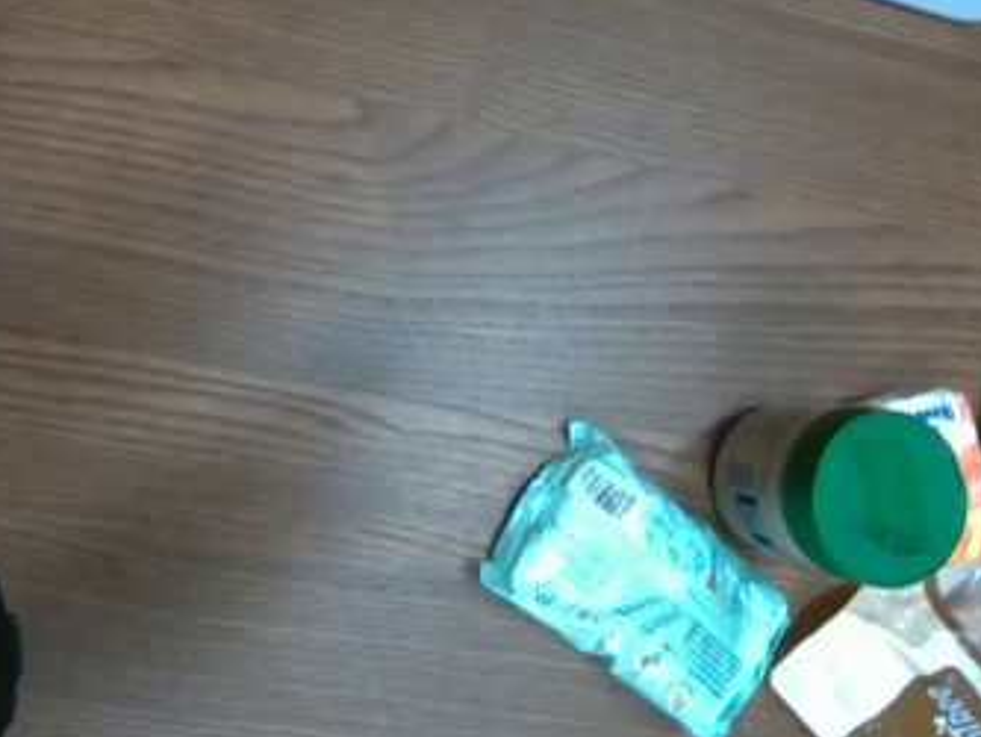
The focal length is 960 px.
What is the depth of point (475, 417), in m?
0.409
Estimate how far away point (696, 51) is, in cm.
45.0
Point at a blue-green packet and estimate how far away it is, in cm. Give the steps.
Position in the image: (608, 564)
Endpoints: (525, 496), (766, 671)
Size in pixels = √((766 - 525)² + (671 - 496)²) = 298 px
Physical size ≈ 12.1 cm
Distance = focal length × physical size / size in pixels = 960 × 12.1 / 298 = 39.0 cm
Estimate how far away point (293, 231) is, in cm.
40.2
